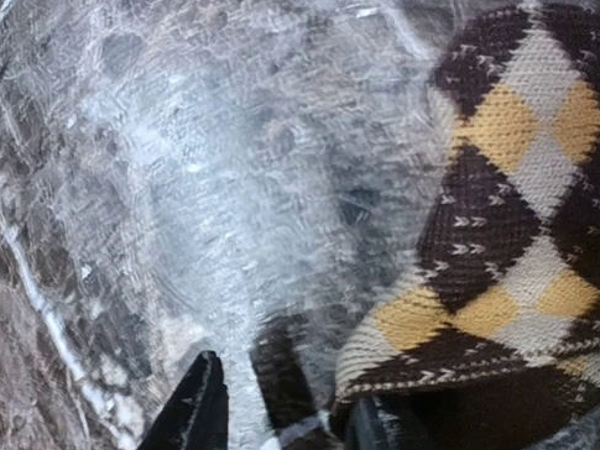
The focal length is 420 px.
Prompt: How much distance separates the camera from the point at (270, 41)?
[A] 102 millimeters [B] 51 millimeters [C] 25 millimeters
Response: [A]

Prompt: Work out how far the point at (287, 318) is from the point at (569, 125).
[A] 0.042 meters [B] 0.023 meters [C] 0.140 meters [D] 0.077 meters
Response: [D]

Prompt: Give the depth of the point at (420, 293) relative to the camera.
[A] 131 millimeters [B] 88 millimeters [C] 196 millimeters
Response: [B]

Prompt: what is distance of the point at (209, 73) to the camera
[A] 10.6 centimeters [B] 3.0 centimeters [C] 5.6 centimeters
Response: [A]

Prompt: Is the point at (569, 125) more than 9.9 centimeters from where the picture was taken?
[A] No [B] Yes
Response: [A]

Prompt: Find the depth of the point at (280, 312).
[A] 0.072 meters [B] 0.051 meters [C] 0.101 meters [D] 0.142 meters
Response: [C]

